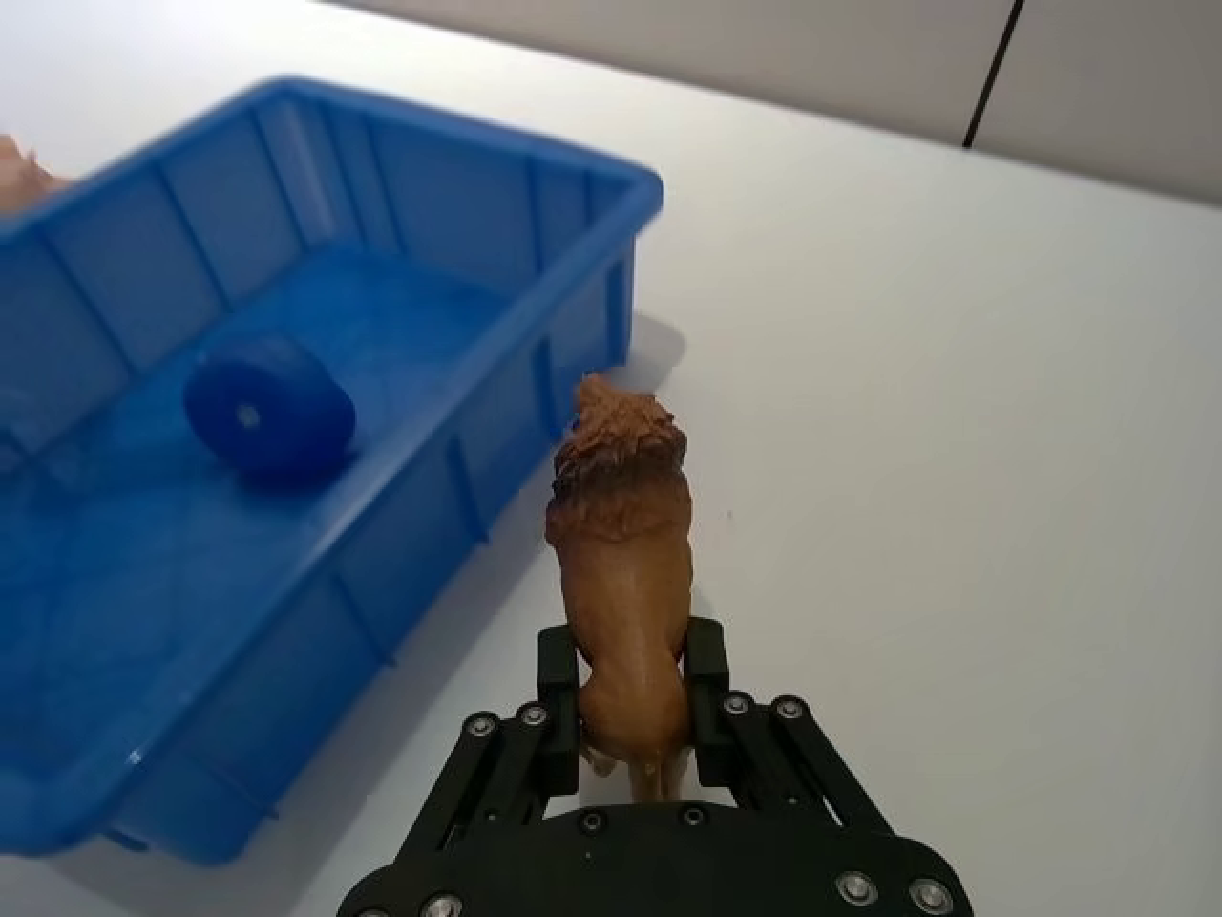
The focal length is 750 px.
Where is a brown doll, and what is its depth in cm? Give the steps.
Pixel: (621, 518)
Edge pixels: (618, 386), (618, 761)
Size in the image = 761 - 386 = 375 px
Actual size ≈ 8.0 cm
Depth = focal length × actual size / size in the image = 750 × 8.0 / 375 = 16.0 cm
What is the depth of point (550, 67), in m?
0.47
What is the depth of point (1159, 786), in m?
0.19
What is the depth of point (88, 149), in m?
0.42
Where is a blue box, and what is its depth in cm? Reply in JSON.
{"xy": [575, 191], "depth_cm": 26.5}
